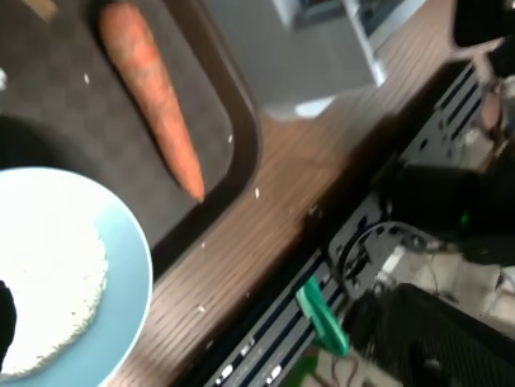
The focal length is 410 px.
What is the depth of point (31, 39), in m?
0.219
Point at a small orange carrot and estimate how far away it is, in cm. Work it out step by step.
Position in the image: (126, 32)
Edges: (114, 4), (192, 196)
Size in the image = sqrt((192 - 114)**2 + (196 - 4)**2) = 207 px
Actual size ~ 12.2 cm
Depth = focal length * actual size / size in the image = 410 * 12.2 / 207 = 24.2 cm
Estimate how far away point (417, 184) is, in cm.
32.8
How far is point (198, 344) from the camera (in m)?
0.291
